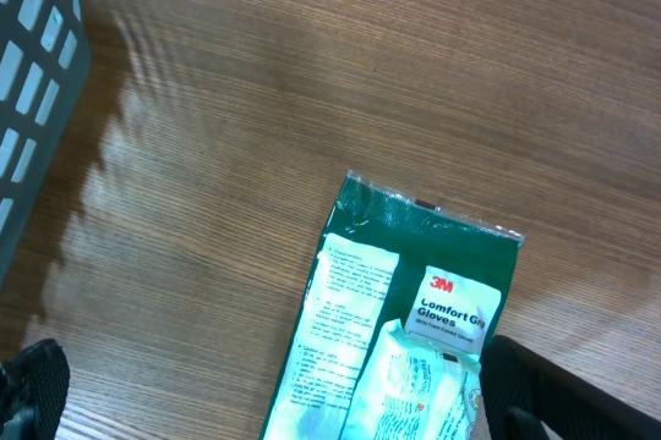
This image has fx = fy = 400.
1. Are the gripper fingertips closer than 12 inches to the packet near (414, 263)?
Yes
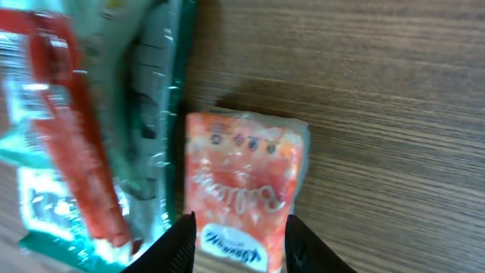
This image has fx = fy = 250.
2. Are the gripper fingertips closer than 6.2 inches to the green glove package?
Yes
